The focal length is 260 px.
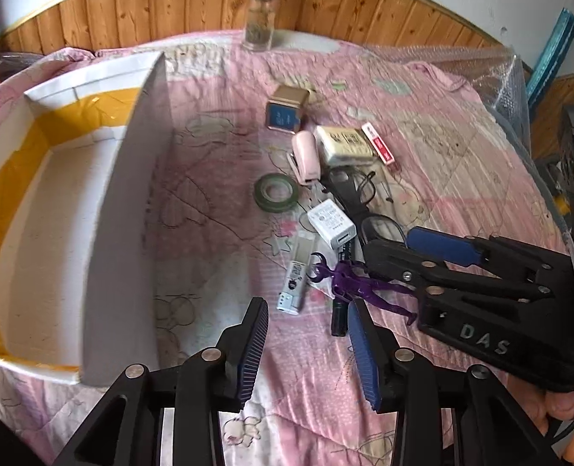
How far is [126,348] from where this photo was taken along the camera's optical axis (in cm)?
13.2

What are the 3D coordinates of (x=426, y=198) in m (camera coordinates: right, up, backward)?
(0.189, 0.048, -0.319)

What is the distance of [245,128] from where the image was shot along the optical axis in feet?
1.094

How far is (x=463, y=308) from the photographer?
0.079 metres

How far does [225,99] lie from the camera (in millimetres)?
363

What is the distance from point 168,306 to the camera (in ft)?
0.692

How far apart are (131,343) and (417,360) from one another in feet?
0.547

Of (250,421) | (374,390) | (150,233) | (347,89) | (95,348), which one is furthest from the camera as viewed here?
(347,89)

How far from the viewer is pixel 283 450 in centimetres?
15.8

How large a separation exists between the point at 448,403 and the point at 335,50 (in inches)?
27.24

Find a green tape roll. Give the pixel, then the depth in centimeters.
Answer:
(276, 193), 28.6 centimeters

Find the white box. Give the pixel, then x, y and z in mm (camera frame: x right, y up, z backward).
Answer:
(132,186), at (-116, 34, -169)

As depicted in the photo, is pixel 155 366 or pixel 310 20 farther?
pixel 310 20

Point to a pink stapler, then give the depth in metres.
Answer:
[306,156], 0.279 metres

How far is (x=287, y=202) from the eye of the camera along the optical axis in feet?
0.928

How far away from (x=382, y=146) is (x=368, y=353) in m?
0.296

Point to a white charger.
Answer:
[331,223]

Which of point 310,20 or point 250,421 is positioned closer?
point 250,421

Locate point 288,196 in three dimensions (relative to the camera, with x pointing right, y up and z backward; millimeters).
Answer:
(2, 41, -287)

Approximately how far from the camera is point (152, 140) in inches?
8.54

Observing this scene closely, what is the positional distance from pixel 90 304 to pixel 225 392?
0.277 feet

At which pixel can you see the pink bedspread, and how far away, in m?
(456, 153), 0.396 m
